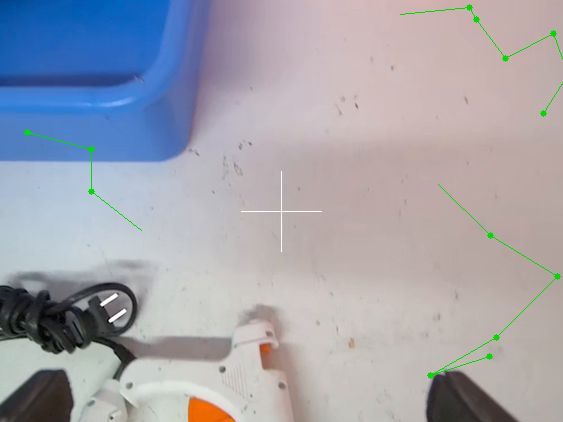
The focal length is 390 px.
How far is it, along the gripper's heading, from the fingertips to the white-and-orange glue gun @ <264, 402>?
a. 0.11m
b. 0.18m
a
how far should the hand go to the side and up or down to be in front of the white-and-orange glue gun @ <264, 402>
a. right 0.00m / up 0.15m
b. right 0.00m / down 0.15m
b
